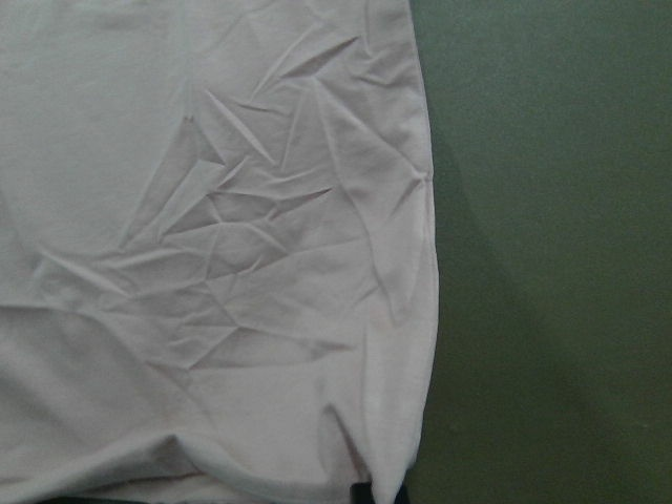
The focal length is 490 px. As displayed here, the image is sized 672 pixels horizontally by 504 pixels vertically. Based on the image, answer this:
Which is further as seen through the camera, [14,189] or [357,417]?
[14,189]

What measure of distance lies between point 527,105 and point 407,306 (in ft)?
0.340

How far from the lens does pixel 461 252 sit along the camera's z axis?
0.697 ft

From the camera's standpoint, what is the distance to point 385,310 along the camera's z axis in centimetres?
21.0

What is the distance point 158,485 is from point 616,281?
0.717 feet

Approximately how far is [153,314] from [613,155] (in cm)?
21.8

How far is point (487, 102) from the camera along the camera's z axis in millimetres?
218

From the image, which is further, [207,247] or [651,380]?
[207,247]

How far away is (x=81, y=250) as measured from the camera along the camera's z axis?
24.2 centimetres

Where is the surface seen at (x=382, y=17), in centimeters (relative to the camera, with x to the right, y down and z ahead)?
(2.2, -11.1, 23.2)

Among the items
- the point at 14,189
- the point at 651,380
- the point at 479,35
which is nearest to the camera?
the point at 651,380

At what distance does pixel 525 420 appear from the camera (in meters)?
0.200

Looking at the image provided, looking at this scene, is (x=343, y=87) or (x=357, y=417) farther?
(x=343, y=87)

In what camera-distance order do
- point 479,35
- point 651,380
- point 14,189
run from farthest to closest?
point 14,189 > point 479,35 > point 651,380

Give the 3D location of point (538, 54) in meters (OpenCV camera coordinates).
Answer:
(0.090, -0.088, 0.217)

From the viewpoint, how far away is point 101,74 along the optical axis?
9.90 inches

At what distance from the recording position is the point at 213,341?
8.87 inches

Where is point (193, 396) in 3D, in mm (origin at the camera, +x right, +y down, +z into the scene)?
(-66, 68, 225)

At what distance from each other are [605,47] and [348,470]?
211 mm

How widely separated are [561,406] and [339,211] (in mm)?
125

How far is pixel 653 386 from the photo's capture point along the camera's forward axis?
7.60 inches

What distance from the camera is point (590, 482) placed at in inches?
7.59

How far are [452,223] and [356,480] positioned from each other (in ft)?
0.375
